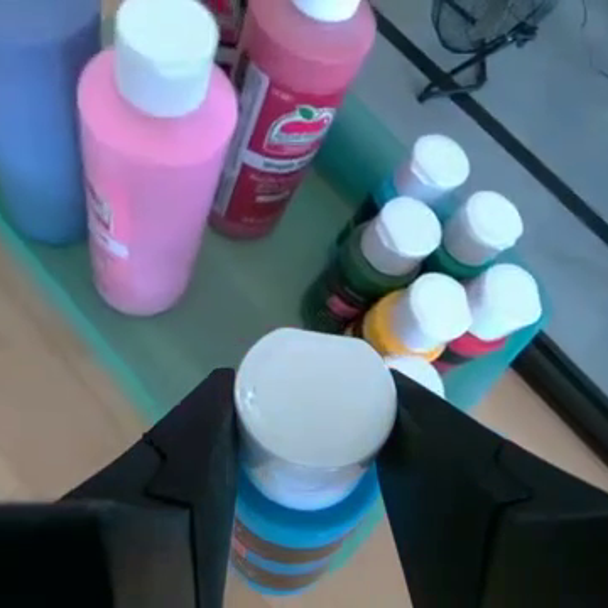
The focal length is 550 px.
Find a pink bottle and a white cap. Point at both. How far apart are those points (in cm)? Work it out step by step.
Pink bottle: at (154, 90), depth ~ 15.3 cm
White cap: at (166, 27), depth ~ 14.6 cm
Offset in the image plane ~ 1.5 cm
Depth offset = 15.3 - 14.6 = 0.7 cm
Straight-line distance = sqrt(offset in the image plane**2 + depth offset**2) = sqrt(1.5**2 + 0.7**2) = 1.7 cm
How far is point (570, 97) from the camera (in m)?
1.773
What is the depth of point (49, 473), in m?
0.246
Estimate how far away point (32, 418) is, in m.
0.254
